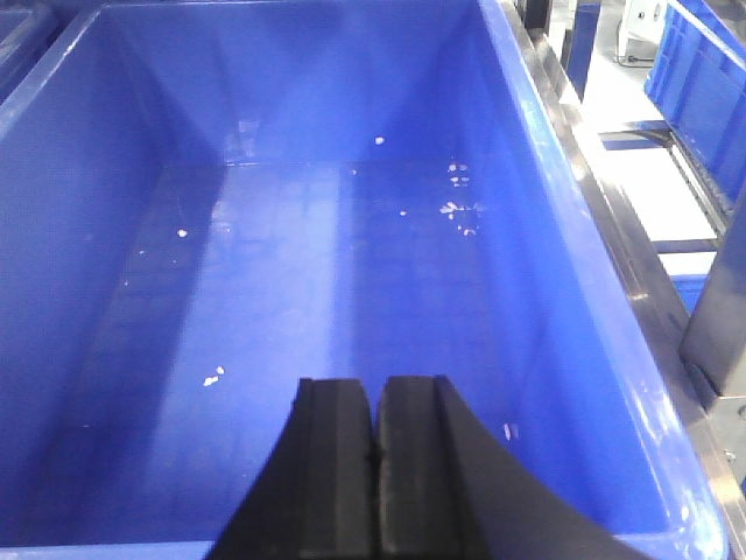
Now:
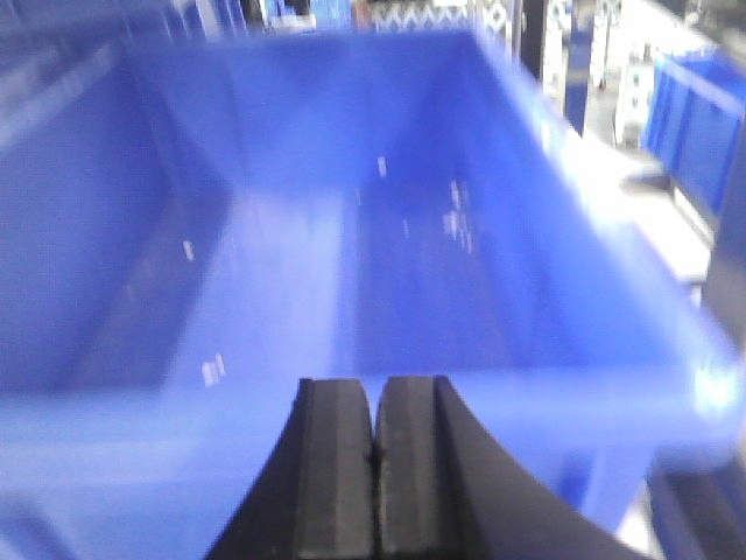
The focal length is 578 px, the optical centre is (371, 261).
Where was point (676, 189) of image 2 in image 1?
[675, 143]
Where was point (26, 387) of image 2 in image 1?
[29, 402]
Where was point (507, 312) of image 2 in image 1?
[503, 322]
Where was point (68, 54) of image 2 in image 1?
[43, 20]
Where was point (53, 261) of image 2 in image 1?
[46, 270]
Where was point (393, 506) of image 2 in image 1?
on the gripper
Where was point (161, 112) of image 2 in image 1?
[146, 81]
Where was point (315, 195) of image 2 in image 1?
[310, 168]
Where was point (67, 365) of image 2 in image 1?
[67, 370]
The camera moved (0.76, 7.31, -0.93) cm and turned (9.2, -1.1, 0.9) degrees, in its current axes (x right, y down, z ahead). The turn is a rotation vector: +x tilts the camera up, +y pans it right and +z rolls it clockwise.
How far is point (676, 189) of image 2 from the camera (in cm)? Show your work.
Same point in image 1: (675, 143)
Lens distortion: small
Corrected for the turn = (675, 143) rotated by (-9.2, 1.1, -0.9) degrees = (682, 232)
Disparity in y = 232 - 189 = 43 px
Pixels from centre = 232 - 261 = -29 px
Depth = (focal length * move down - pixels from centre * move ahead) / disparity = (578 * 7.31 - (-29) * (-0.93)) / 43 = (4225.18 - 26.97) / 43 = 4198.21 / 43 = 97.6 cm
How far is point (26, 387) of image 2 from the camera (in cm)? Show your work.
Same point in image 1: (29, 402)
Lens distortion: small
Corrected for the turn = (29, 402) rotated by (-9.2, 1.1, -0.9) degrees = (29, 509)
Disparity in y = 509 - 387 = 122 px
Pixels from centre = 509 - 261 = 248 px
Depth = (focal length * move down - pixels from centre * move ahead) / disparity = (578 * 7.31 - 248 * (-0.93)) / 122 = (4225.18 - (-230.64)) / 122 = 4455.82 / 122 = 36.5 cm
